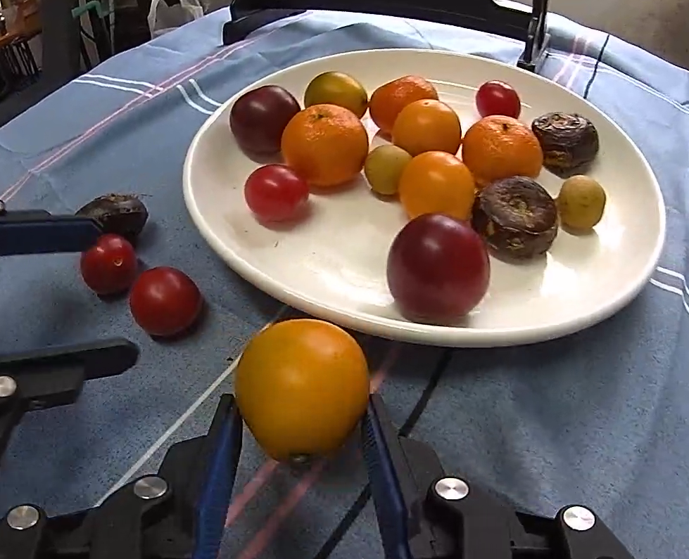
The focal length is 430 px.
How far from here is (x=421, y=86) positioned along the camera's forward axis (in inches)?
9.19

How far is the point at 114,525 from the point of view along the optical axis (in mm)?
59

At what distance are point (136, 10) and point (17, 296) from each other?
1.578m

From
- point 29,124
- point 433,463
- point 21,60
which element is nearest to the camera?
point 433,463

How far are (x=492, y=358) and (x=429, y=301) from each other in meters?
0.034

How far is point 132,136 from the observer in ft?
0.955

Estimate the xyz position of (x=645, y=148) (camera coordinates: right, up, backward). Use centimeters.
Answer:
(23.9, 10.4, -26.9)

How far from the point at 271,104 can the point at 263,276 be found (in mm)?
122

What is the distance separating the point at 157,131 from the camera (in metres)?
0.294

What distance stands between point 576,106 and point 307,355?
25.4 cm

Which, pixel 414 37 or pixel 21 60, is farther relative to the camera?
pixel 21 60

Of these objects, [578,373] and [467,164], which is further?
[467,164]

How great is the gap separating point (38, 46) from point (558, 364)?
10.853ft

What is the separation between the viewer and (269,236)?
20.1 centimetres

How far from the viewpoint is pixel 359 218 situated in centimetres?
21.0

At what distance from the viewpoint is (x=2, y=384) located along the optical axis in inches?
3.60

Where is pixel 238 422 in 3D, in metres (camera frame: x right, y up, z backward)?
(-0.028, -0.038, -0.109)

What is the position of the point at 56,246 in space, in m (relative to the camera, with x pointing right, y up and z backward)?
(-0.117, 0.015, -0.149)

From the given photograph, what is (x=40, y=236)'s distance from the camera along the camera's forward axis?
141 millimetres

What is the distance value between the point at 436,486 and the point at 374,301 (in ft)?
0.332

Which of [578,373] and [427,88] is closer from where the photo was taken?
[578,373]

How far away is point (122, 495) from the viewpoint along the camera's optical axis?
0.220ft

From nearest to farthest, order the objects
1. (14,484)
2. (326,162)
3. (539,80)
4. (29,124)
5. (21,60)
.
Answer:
1. (14,484)
2. (326,162)
3. (539,80)
4. (29,124)
5. (21,60)
